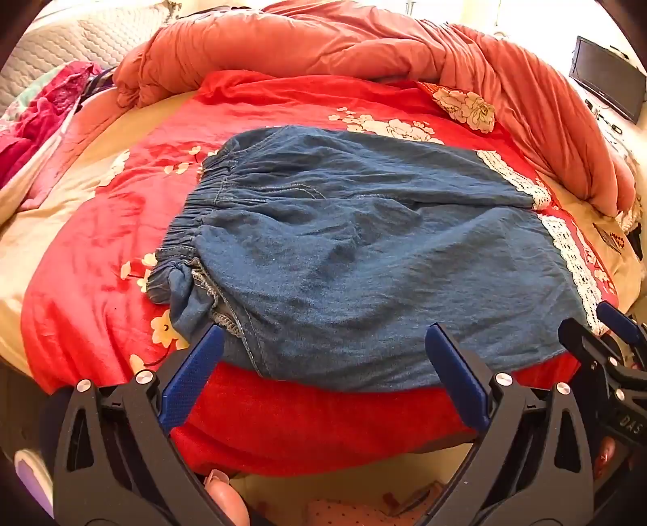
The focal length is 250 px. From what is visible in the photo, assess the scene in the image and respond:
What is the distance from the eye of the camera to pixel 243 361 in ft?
0.401

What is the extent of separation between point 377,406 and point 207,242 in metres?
0.154

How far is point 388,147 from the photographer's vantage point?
12.58 inches

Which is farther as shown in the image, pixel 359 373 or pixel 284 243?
pixel 284 243

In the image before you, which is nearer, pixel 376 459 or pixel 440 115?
pixel 376 459

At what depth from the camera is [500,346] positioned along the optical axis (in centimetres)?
14.5

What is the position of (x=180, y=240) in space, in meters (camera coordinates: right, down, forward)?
(-0.107, -0.014, 0.164)

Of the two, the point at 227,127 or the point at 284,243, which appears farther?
the point at 227,127

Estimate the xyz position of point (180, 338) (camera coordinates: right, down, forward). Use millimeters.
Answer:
(-90, 50, 134)

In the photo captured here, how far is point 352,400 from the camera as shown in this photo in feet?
0.436

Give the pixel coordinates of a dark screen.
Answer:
[606,80]

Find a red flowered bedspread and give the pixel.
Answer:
[101, 251]

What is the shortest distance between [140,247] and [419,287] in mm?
231

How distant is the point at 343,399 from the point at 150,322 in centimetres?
13.8

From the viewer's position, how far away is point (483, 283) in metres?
0.176

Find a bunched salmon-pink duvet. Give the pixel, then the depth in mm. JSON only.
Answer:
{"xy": [364, 49], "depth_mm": 436}

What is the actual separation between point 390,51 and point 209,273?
2.040ft

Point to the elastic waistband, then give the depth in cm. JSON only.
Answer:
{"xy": [202, 202], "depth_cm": 20.0}

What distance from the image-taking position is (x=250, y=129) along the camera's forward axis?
1.134 ft

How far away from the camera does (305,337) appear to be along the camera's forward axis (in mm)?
126

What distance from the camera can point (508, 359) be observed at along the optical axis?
0.139 metres
